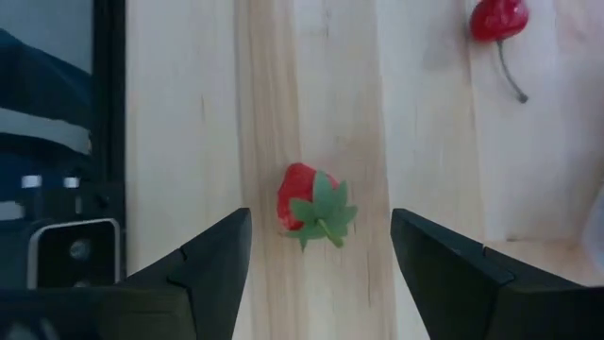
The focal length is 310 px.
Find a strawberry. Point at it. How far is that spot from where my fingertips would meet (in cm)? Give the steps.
Where the fingertips would meet: pixel (331, 222), depth ≈ 10.9 cm
Strawberry: pixel (315, 215), depth ≈ 13.1 cm
Ahead = object depth − fingertip depth = 13.1 − 10.9 = 2.2 cm
Right of the fingertips ≈ -0.4 cm
Down from the fingertips ≈ 0.1 cm
Total distance = √(ahead² + right² + down²) = √(2.2² + (-0.4)² + 0.1²) = 2.2 cm
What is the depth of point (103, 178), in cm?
16.5
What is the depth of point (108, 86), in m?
0.169
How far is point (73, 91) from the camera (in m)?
0.171
